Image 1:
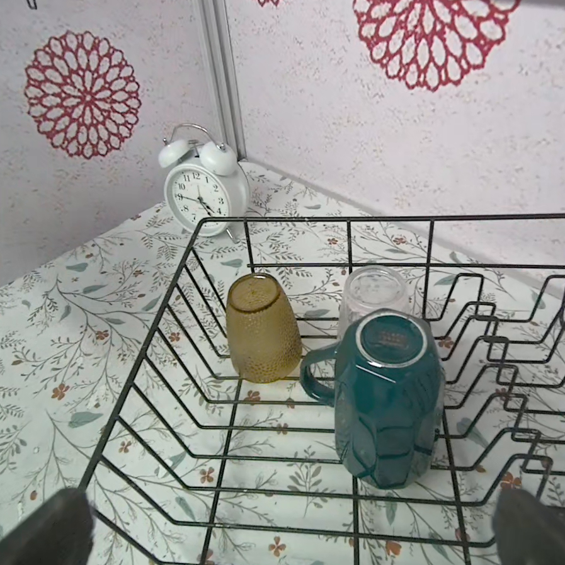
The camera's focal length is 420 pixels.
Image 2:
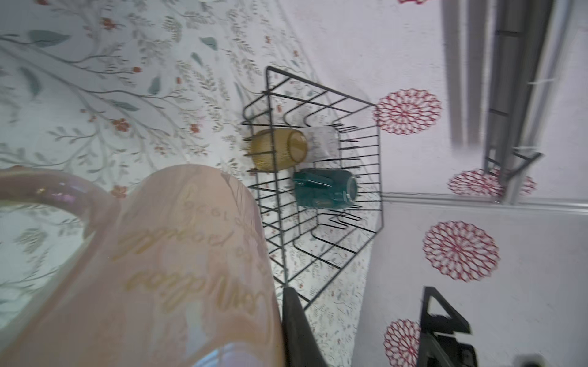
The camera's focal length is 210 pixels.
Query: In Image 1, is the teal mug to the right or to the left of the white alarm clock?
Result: Right
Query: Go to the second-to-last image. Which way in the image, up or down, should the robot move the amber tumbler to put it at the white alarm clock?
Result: Up
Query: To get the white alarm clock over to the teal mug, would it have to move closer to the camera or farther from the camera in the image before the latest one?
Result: Closer
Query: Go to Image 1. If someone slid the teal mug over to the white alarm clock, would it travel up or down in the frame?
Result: Up
